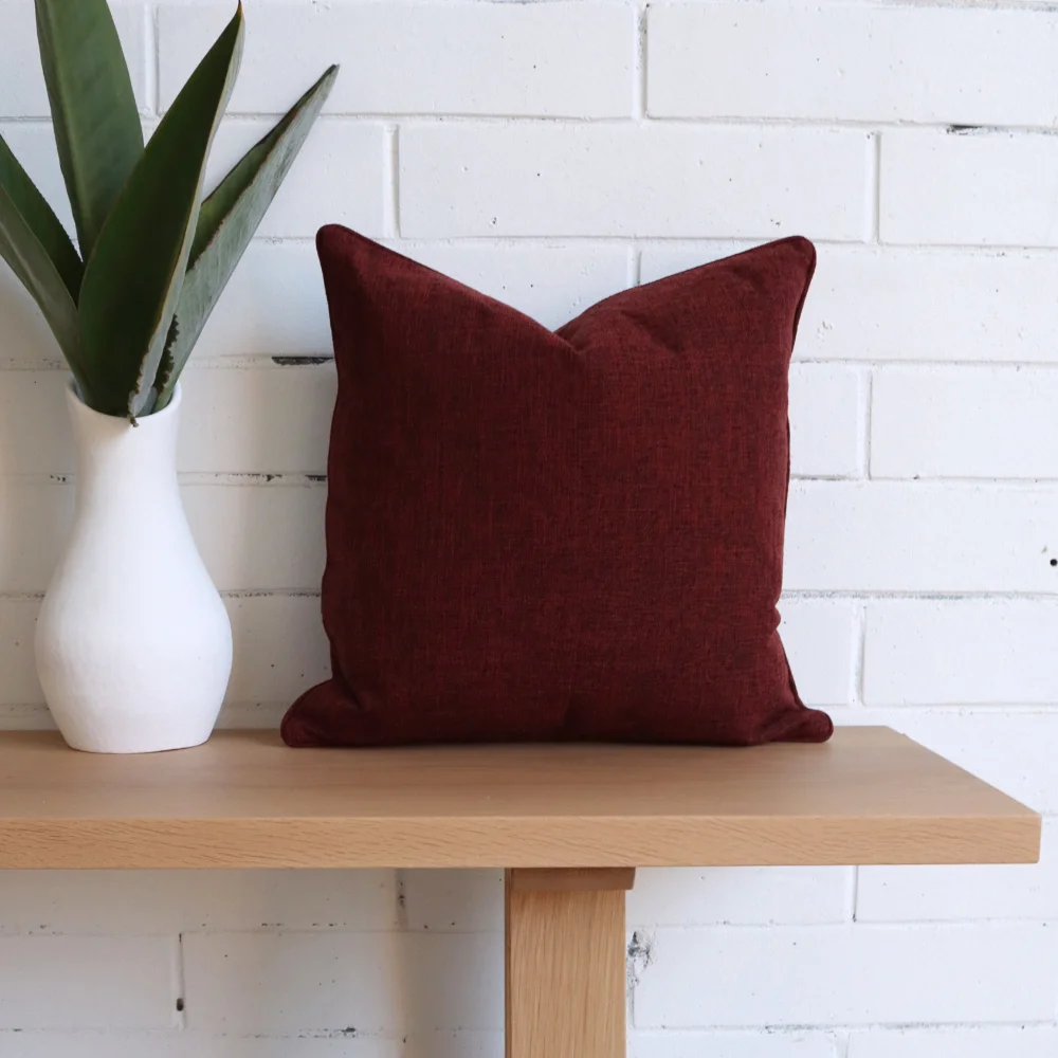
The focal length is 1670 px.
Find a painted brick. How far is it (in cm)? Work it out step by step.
Pixel: (622, 189)
Edge pixels: (400, 180), (863, 183)
Apparent size = sqrt((863 - 400)**2 + (183 - 180)**2) = 463 px
Physical size ~ 40.5 cm
Distance = focal length * physical size / apparent size = 1670 * 40.5 / 463 = 146.1 cm
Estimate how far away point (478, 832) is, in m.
1.14
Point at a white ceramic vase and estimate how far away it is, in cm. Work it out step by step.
Pixel: (131, 598)
Edge pixels: (125, 420), (138, 750)
Apparent size = sqrt((138 - 125)**2 + (750 - 420)**2) = 330 px
Physical size ~ 25.9 cm
Distance = focal length * physical size / apparent size = 1670 * 25.9 / 330 = 131.1 cm
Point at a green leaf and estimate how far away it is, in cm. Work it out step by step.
Pixel: (235, 224)
Edge pixels: (159, 405), (333, 66)
Apparent size = sqrt((333 - 159)**2 + (405 - 66)**2) = 381 px
Physical size ~ 30.0 cm
Distance = focal length * physical size / apparent size = 1670 * 30.0 / 381 = 131.5 cm
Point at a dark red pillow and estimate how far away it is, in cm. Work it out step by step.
Pixel: (558, 510)
Edge pixels: (283, 734), (812, 269)
Apparent size = sqrt((812 - 283)**2 + (734 - 269)**2) = 704 px
Physical size ~ 54.5 cm
Distance = focal length * physical size / apparent size = 1670 * 54.5 / 704 = 129.3 cm
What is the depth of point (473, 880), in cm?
150.2
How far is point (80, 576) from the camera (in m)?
1.31
